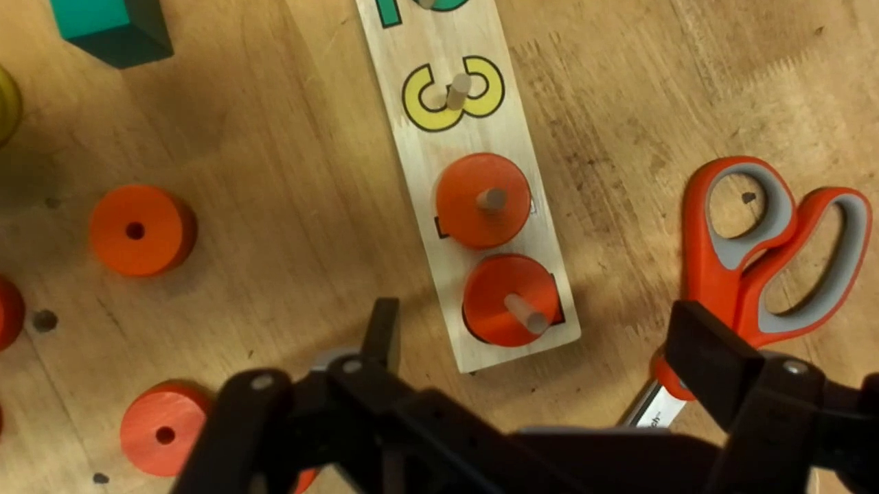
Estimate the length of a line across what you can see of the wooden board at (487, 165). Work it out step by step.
Physical span ~ 5.5 cm
Edge pixels: (407, 188), (534, 153)
Span in pixels = sqrt((534 - 407)**2 + (188 - 153)**2) = 132 px
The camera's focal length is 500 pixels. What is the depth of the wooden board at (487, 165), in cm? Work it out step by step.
Distance = focal length * physical span / span in pixels = 500 * 5.5 / 132 = 20.8 cm
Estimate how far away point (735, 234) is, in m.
0.221
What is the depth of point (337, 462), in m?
0.116
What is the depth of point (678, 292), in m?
0.221
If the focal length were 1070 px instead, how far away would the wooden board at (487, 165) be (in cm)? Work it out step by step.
Distance = focal length * physical span / span in pixels = 1070 * 5.5 / 132 = 44.6 cm
